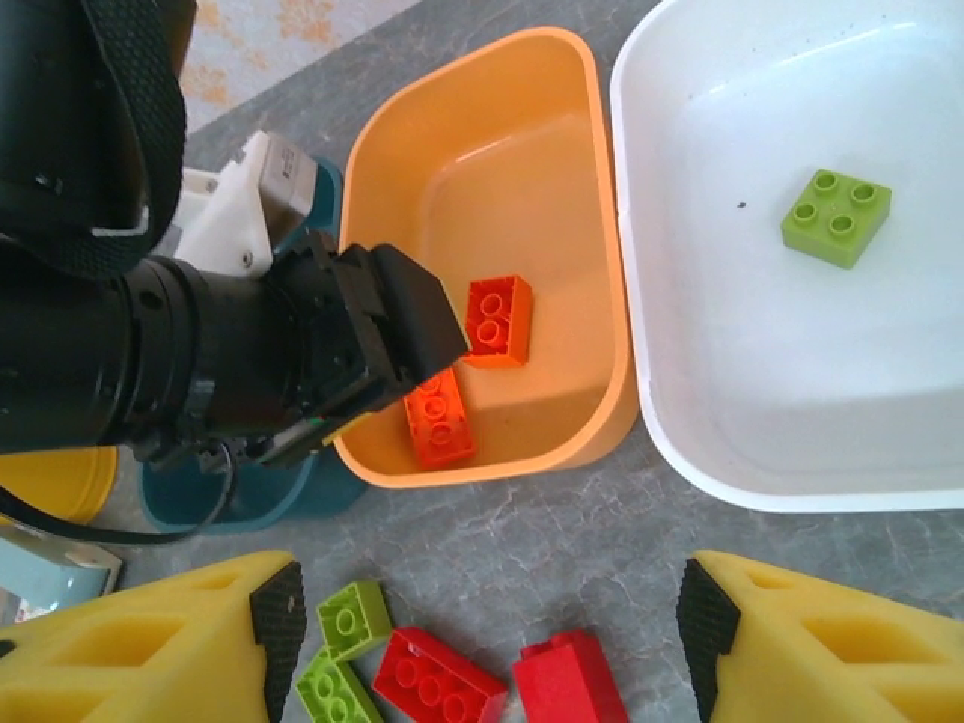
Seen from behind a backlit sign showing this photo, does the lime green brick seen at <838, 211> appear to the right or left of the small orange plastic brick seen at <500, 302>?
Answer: Left
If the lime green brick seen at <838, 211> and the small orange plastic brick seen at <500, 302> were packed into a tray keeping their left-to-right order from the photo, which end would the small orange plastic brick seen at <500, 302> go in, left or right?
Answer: Left
